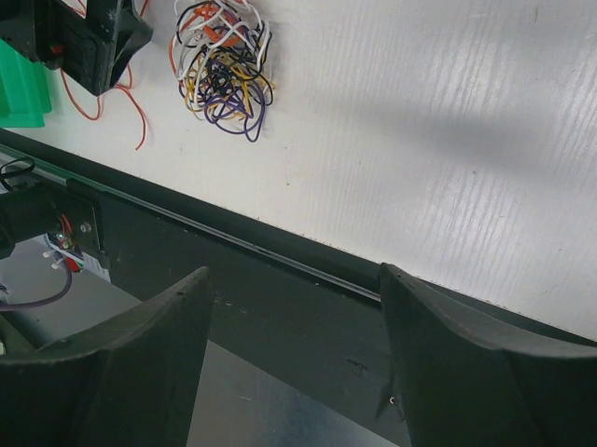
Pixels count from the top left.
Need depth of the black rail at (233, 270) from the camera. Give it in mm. 351 mm.
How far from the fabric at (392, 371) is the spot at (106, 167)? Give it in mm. I can't see the fabric here.
